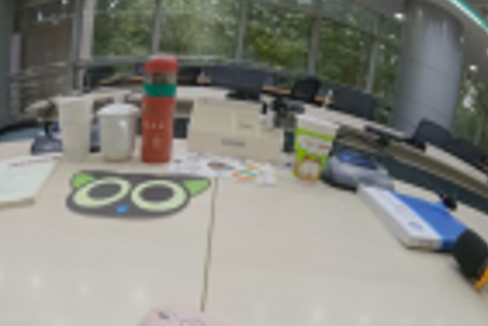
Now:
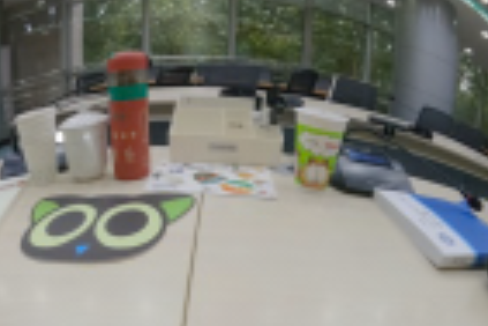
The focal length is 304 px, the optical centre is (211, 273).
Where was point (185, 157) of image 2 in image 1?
[201, 149]
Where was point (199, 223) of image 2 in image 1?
[214, 199]
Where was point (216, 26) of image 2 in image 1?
[224, 26]
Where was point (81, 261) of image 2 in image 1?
[122, 218]
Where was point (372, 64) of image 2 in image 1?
[375, 75]
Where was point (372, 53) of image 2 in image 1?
[376, 65]
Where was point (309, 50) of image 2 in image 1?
[315, 57]
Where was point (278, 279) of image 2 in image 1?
[276, 240]
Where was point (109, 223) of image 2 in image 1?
[142, 193]
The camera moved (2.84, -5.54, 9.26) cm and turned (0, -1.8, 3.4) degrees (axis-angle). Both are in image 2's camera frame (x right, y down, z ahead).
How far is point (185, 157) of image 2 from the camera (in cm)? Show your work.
In image 1: (201, 149)
Lens distortion: too large to triangulate
Depth ~ 55.1 cm
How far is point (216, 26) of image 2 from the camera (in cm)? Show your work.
In image 1: (224, 26)
Lens distortion: too large to triangulate
Depth ~ 353.1 cm
